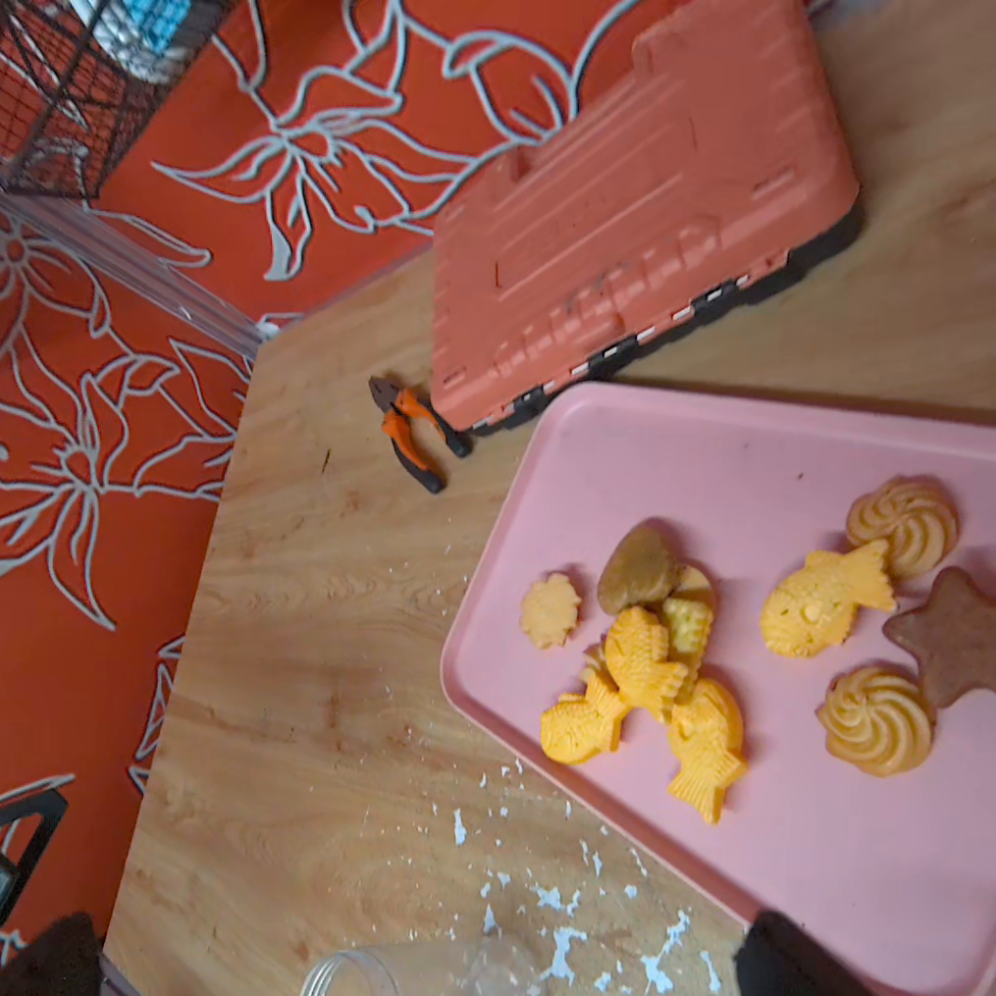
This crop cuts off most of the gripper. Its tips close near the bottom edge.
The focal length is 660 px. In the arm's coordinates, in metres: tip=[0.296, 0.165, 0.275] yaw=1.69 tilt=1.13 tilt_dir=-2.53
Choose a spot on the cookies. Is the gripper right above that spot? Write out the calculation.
Cookies: pixel (813, 611)
Spot straight below the gripper: (895, 937)
Offset right in the image ≈ 0.006 m (measured in the arm's xy plane; from this camera angle, the point appears left of the landing spot)
Offset up in the image ≈ 0.120 m
Image right, in the arm's axes = (cos(yaw), sin(yaw)) = (cos(1.69), sin(1.69)) = (-0.119, 0.993)
Image up, in the arm's axes = (-sin(yaw), cos(yaw)) = (-0.993, -0.119)
Move = offset right × image right + offset up × image up = 0.006 × (-0.119, 0.993) + 0.120 × (-0.993, -0.119) = (-0.120, -0.008) m
Target = tip + move = (0.296, 0.165) + (-0.120, -0.008) = (0.176, 0.157) m
Distance to move = √((-0.120)² + (-0.008)²) = 0.120 m
Lined up (within 0.02 m)? 0.120 ≥ 0.02, so no
